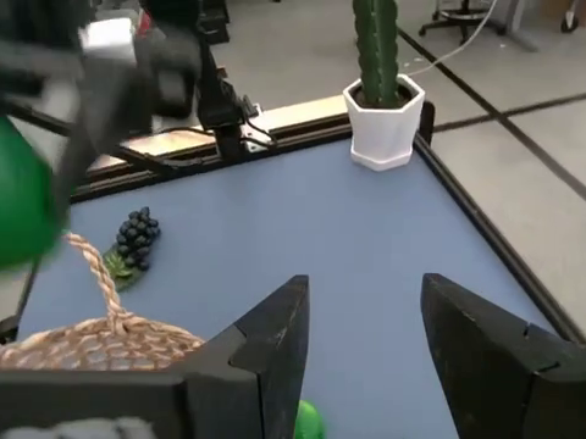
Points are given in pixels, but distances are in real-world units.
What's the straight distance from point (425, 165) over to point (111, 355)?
I get 61.7 cm.
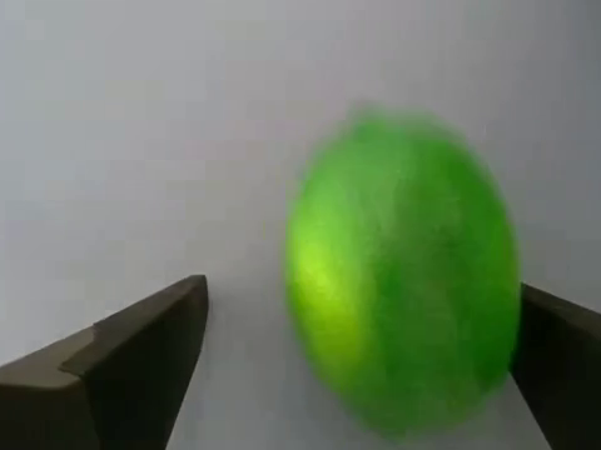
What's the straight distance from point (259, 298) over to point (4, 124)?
I get 10.5 cm.
